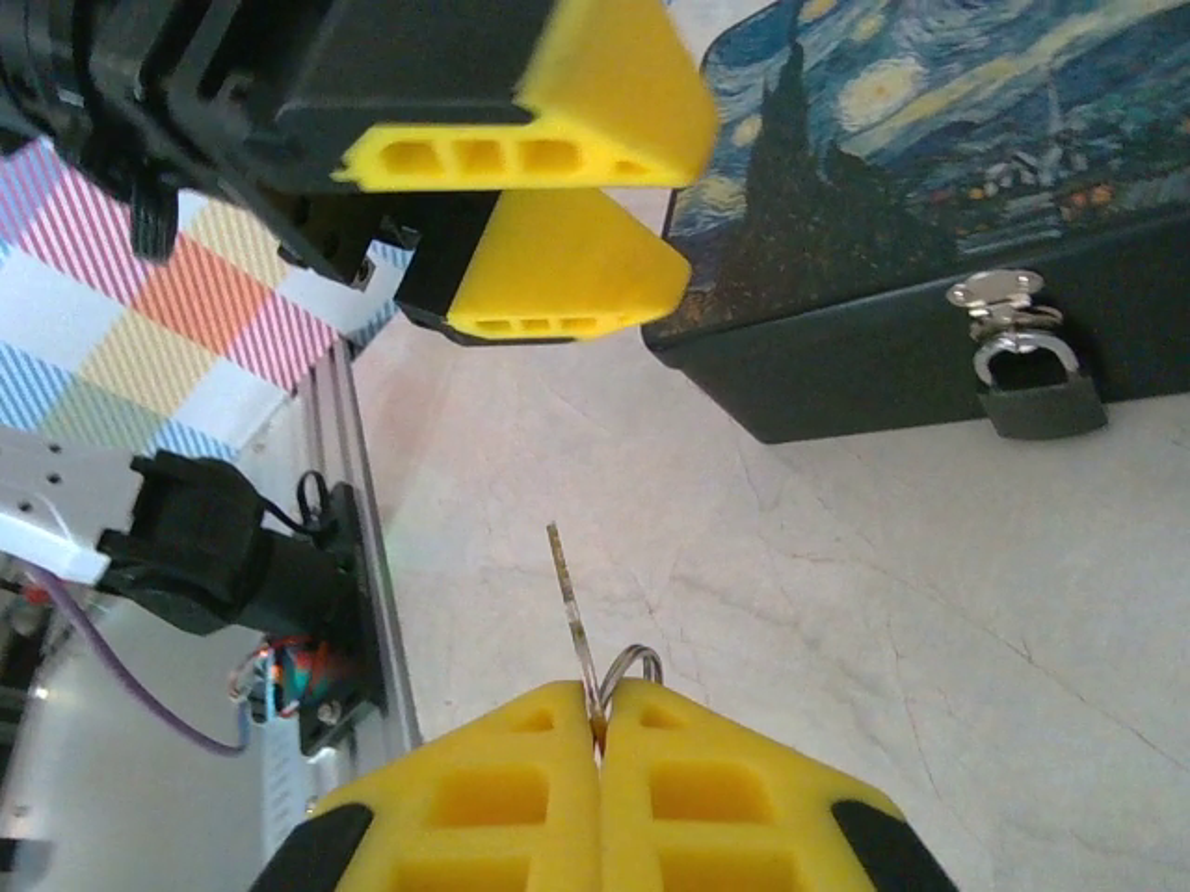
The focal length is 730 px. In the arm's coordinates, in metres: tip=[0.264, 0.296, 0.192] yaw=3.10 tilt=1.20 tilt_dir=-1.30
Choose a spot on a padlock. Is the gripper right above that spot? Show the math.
Padlock: at (1060, 409)
Spot straight below the gripper: (990, 861)
Gap right in the picture ~ 0.064 m
Gap up in the picture ~ 0.116 m
Picture right, in the arm's axes = (cos(yaw), sin(yaw)) = (cos(3.10), sin(3.10)) = (-0.999, 0.042)
Picture up, in the arm's axes = (-sin(yaw), cos(yaw)) = (-0.042, -0.999)
Move = gap right * picture right + gap up * picture up = 0.064 * (-0.999, 0.042) + 0.116 * (-0.042, -0.999) = (-0.069, -0.113) m
Target = tip + move = (0.264, 0.296) + (-0.069, -0.113) = (0.195, 0.183) m
Length of the move = sqrt((-0.069)**2 + (-0.113)**2) = 0.132 m
Lined up (within 0.02 m)? 0.132 >= 0.02, so no
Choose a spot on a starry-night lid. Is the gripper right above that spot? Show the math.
Starry-night lid: at (912, 140)
Spot straight below the gripper: (990, 861)
Gap right in the picture ~ 0.060 m, ignoring height (the point only appears left of the landing spot because of the viewpoint)
Gap up in the picture ~ 0.191 m
Picture right, in the arm's axes = (cos(yaw), sin(yaw)) = (cos(3.10), sin(3.10)) = (-0.999, 0.042)
Picture up, in the arm's axes = (-sin(yaw), cos(yaw)) = (-0.042, -0.999)
Move = gap right * picture right + gap up * picture up = 0.060 * (-0.999, 0.042) + 0.191 * (-0.042, -0.999) = (-0.068, -0.188) m
Target = tip + move = (0.264, 0.296) + (-0.068, -0.188) = (0.196, 0.108) m
Length of the move = sqrt((-0.068)**2 + (-0.188)**2) = 0.200 m
Lined up (within 0.02 m)? 0.200 >= 0.02, so no
